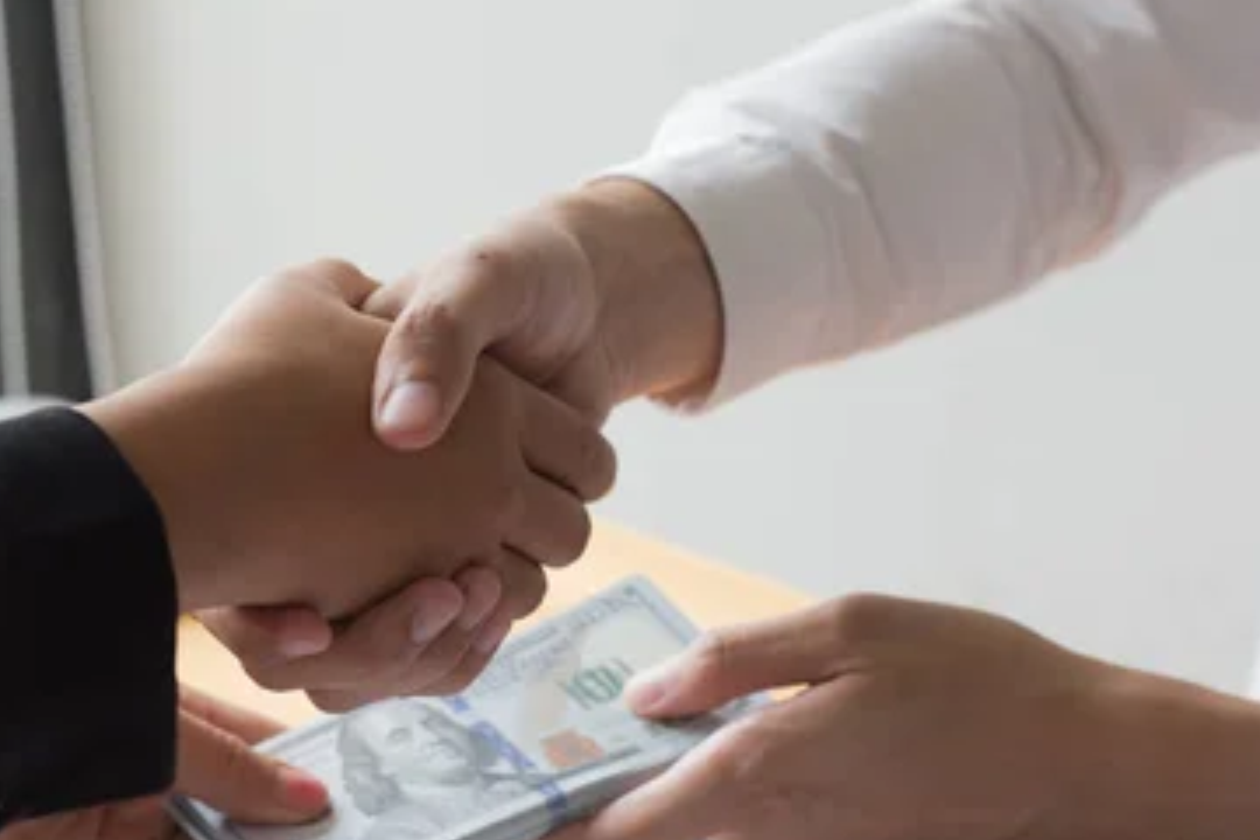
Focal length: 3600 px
Judging from the image, how far is the white shirt cuff located at column 750, row 253 from the hundred dollar bill located at column 463, row 768 in centimeters?
=> 21.5 centimeters
